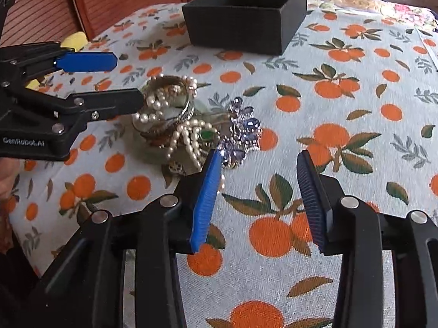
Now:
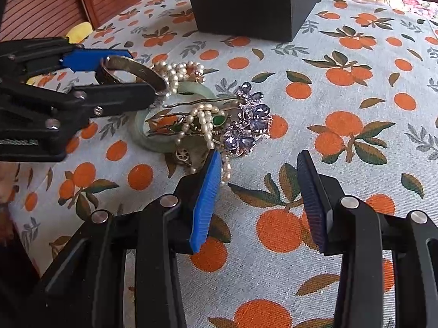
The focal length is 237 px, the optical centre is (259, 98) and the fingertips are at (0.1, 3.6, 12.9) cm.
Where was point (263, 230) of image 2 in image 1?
[256, 236]
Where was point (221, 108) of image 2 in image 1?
[214, 122]
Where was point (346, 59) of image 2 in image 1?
[334, 71]
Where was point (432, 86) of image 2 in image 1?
[419, 96]
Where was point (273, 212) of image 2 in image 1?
[264, 220]
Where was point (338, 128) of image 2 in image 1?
[325, 140]
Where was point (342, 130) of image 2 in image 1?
[330, 141]
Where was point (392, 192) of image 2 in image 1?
[377, 199]
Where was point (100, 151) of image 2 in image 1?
[99, 163]
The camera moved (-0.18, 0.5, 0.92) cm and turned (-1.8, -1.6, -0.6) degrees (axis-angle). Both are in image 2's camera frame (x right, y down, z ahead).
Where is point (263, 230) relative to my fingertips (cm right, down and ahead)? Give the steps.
Match in image 1: (256, 236)
Lens distortion: too large to triangulate
Estimated depth ≈ 11.5 cm
Right of the camera ≈ 0.3 cm
Down from the camera ≈ 7.2 cm
From the fingertips = (right, down, depth) - fingertips = (0.3, 7.2, 11.5) - (0.1, 3.6, 12.9) = (0.2, 3.6, -1.4) cm
Is that point where the fingertips would close? no
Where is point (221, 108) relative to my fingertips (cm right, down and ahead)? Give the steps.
Match in image 1: (214, 122)
Lens distortion: small
Without the rotation = (214, 122) rotated by (1.8, 1.6, 0.6) degrees = (221, 114)
Parallax in y = 114 - 108 = 6 px, too small to triangulate
Estimated depth ≈ 16.3 cm
Right of the camera = (x - centre x) × depth / focal length = (221 - 259) × 16.3 / 237 = -2.6 cm
Down from the camera = (y - centre y) × depth / focal length = (108 - 98) × 16.3 / 237 = 0.7 cm
From the fingertips = (right, down, depth) - fingertips = (-2.6, 0.7, 16.3) - (0.1, 3.6, 12.9) = (-2.7, -2.9, 3.4) cm
Is that point where the fingertips would close? no
